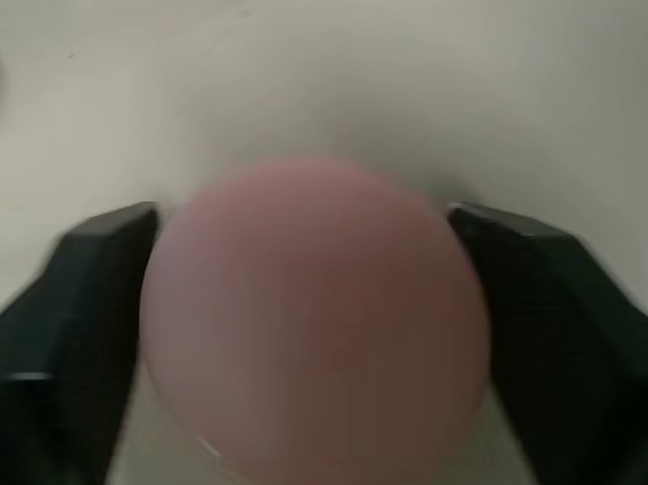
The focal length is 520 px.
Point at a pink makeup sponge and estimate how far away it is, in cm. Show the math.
Pixel: (316, 322)
Endpoints: (142, 328), (488, 328)
Span in pixels = 488 - 142 = 346 px
Real span ≈ 5.1 cm
Depth = focal length × real span / span in pixels = 520 × 5.1 / 346 = 7.7 cm
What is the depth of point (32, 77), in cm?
12.0
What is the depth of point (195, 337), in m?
0.072
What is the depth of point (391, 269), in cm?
7.5
